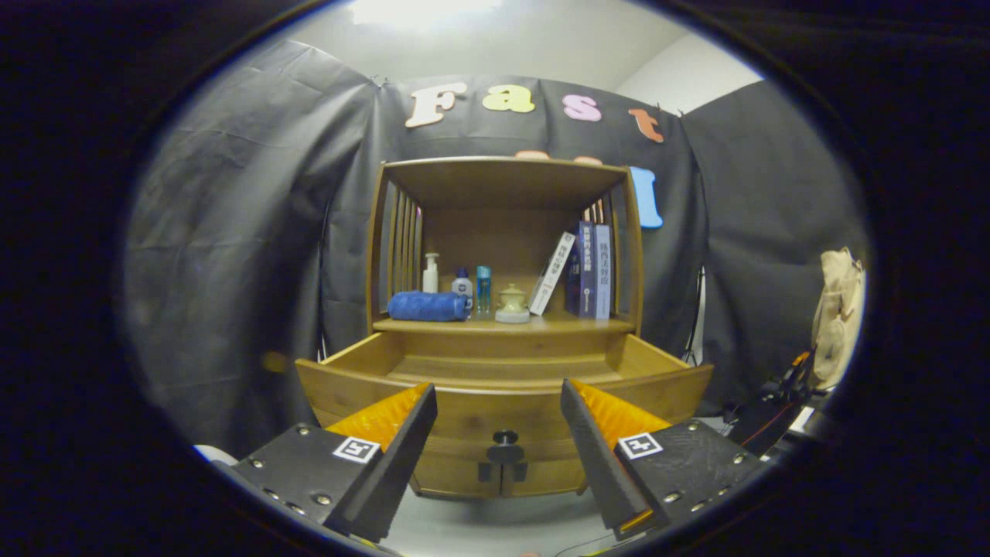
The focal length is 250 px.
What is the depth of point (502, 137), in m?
0.835
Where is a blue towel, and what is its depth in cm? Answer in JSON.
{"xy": [414, 306], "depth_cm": 51.1}
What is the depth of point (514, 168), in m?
0.490
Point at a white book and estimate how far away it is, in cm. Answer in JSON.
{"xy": [544, 287], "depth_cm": 65.0}
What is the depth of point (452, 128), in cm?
83.2
